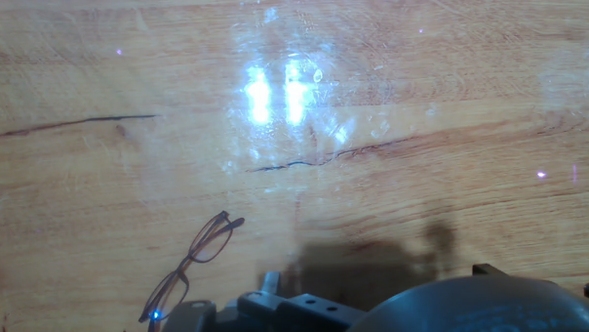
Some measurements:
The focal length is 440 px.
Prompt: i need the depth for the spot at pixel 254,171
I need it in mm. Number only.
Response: 427

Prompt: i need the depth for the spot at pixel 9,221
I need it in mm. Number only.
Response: 430

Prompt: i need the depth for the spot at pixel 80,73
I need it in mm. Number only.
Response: 427

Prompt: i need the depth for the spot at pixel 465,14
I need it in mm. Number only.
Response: 422

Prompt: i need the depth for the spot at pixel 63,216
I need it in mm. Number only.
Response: 430

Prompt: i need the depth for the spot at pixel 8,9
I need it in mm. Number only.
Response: 427

